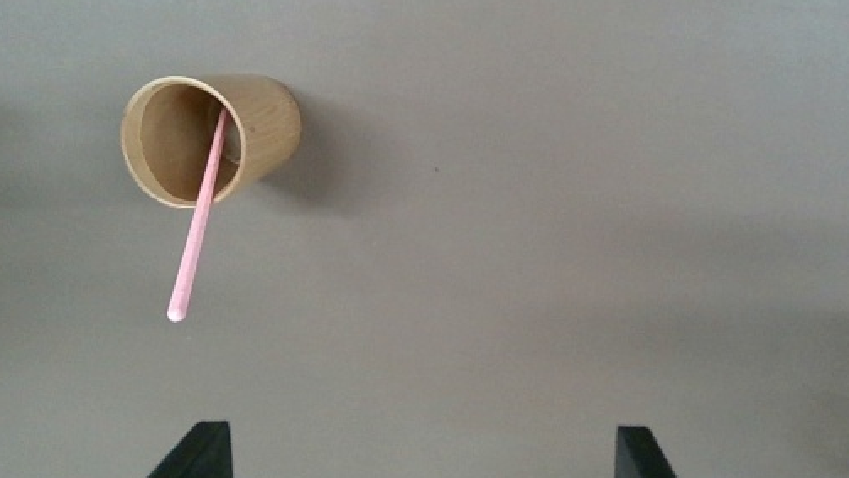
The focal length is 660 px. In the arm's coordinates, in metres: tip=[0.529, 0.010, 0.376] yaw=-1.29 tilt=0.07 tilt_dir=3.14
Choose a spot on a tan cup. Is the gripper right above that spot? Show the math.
Tan cup: pixel (171, 117)
Spot straight below the gripper: (464, 191)
Gap right in the image ~ -0.200 m
Gap up in the image ~ 0.068 m
Image right, in the arm's axes = (cos(yaw), sin(yaw)) = (cos(-1.29), sin(-1.29)) = (0.277, -0.961)
Image up, in the arm's axes = (-sin(yaw), cos(yaw)) = (0.961, 0.277)
Move = gap right * image right + gap up * image up = -0.200 * (0.277, -0.961) + 0.068 * (0.961, 0.277) = (0.010, 0.211) m
New position = tip + move = (0.529, 0.010) + (0.010, 0.211) = (0.539, 0.221) m
Length of the move = sqrt(0.010**2 + 0.211**2) = 0.211 m
Lined up (within 0.02 m)? 0.211 >= 0.02, so no
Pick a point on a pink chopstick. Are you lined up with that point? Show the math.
Pink chopstick: pixel (186, 276)
Spot straight below the gripper: (464, 191)
Gap right in the image ~ -0.151 m
Gap up in the image ~ -0.015 m
Image right, in the arm's axes = (cos(yaw), sin(yaw)) = (cos(-1.29), sin(-1.29)) = (0.277, -0.961)
Image up, in the arm's axes = (-sin(yaw), cos(yaw)) = (0.961, 0.277)
Move = gap right * image right + gap up * image up = -0.151 * (0.277, -0.961) + (-0.015) * (0.961, 0.277) = (-0.056, 0.141) m
New position = tip + move = (0.529, 0.010) + (-0.056, 0.141) = (0.473, 0.151) m
Length of the move = sqrt((-0.056)**2 + 0.141**2) = 0.152 m
Lined up (within 0.02 m)? 0.152 >= 0.02, so no
